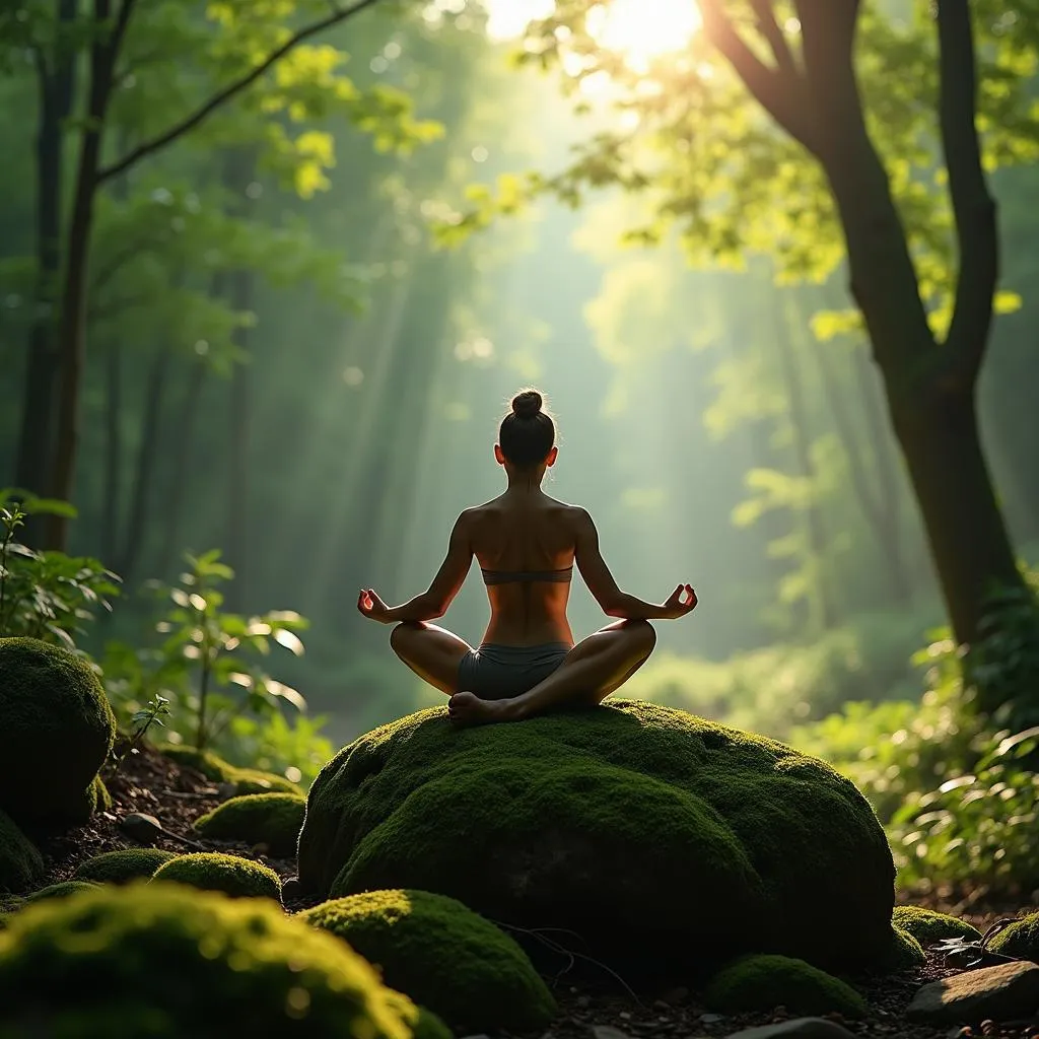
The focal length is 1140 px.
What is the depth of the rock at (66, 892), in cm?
433.6
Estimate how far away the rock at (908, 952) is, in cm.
477.7
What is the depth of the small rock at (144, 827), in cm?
592.6
